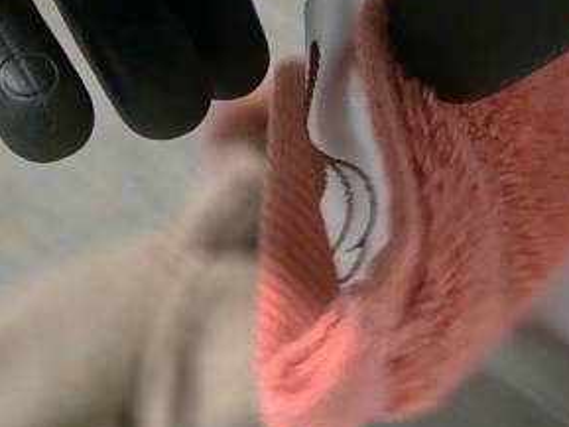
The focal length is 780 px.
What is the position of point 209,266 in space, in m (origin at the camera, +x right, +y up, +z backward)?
(-0.026, -0.018, -0.267)

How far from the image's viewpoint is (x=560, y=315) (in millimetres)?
244

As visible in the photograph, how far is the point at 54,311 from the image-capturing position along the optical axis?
242 millimetres

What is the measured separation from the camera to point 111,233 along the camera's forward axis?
62.3 centimetres

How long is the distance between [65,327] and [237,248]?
0.07 metres

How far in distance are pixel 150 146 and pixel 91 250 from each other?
9.6cm

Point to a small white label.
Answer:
(345, 142)

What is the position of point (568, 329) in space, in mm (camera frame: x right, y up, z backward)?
(84, -34, -238)

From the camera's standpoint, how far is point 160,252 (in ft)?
0.86

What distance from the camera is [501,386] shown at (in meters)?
0.25

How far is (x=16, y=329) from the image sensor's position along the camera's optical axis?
0.24 metres

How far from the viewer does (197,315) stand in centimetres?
25.7

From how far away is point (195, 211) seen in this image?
0.29m
